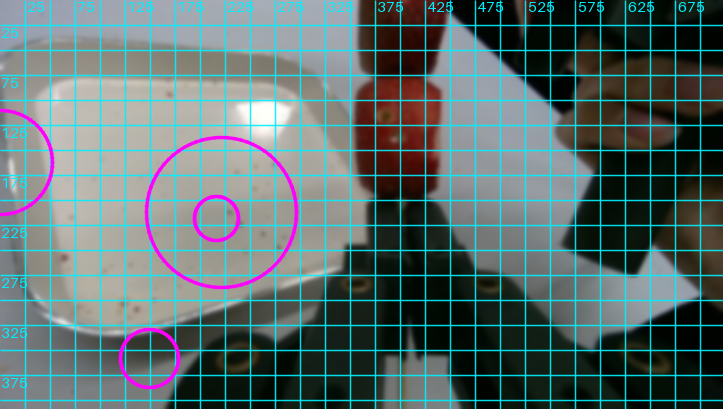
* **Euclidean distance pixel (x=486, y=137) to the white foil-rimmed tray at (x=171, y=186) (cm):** 25.2
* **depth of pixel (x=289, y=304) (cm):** 15.0
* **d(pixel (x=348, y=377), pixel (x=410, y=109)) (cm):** 5.9
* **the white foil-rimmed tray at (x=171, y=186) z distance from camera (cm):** 16.0
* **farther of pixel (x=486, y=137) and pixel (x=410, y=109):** pixel (x=486, y=137)
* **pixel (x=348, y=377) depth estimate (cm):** 5.0
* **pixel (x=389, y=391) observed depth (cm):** 13.8
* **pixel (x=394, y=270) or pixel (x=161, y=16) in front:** pixel (x=394, y=270)
